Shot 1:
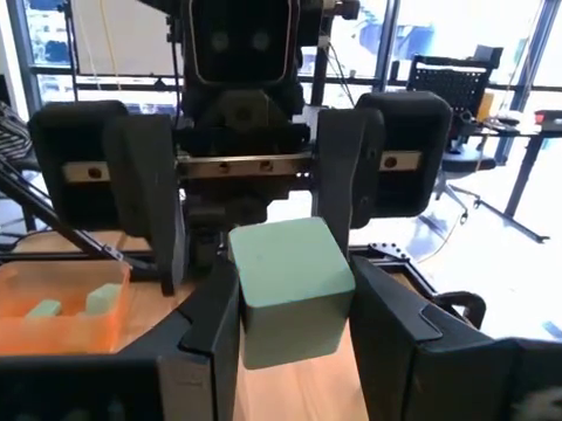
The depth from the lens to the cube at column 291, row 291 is 0.1m.
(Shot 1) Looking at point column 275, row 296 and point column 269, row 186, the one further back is point column 269, row 186.
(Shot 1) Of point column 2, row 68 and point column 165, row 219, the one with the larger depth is point column 2, row 68.
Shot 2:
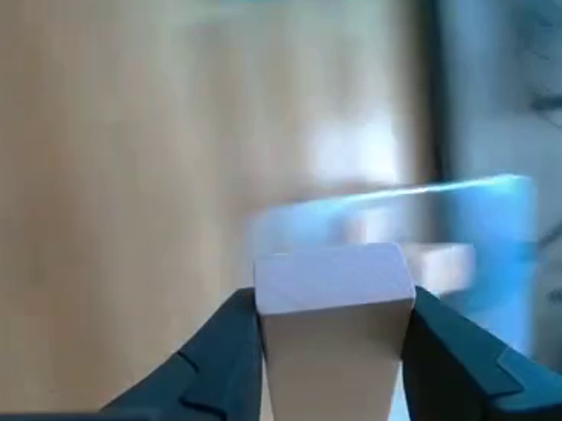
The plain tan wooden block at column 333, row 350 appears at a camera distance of 0.1m.
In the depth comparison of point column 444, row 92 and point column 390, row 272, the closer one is point column 390, row 272.
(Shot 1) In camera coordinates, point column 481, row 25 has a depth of 3.7m.
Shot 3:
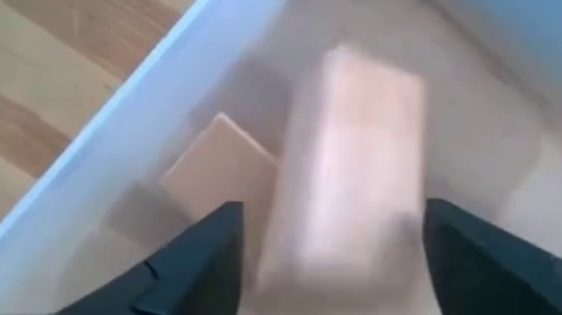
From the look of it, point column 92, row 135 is 0.1m from the camera.
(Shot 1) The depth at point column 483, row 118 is 2.6m.
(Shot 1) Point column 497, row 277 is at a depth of 2.4m.
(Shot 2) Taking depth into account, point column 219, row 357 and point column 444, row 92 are 0.3m apart.
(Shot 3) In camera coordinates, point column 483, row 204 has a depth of 0.2m.
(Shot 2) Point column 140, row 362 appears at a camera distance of 0.2m.
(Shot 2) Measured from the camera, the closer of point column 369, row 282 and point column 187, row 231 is point column 369, row 282.
